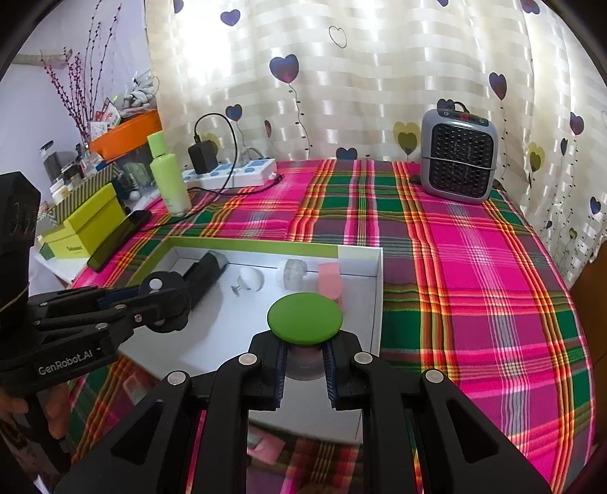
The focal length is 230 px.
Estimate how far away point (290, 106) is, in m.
0.426
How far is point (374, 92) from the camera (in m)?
0.373
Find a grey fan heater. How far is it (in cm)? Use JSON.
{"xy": [458, 141], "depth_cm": 23.2}
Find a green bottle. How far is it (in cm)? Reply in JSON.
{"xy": [165, 167], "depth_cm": 31.4}
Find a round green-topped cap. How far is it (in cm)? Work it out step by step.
Location: (298, 318)
Edge pixels: (267, 319), (342, 319)
Span in pixels = 342 - 267 = 75 px
Actual span ≈ 3.2 cm
Depth = focal length · actual span / span in pixels = 230 · 3.2 / 75 = 9.8 cm
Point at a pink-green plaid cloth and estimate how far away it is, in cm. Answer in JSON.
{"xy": [477, 301], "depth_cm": 16.5}
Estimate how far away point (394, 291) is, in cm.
19.4
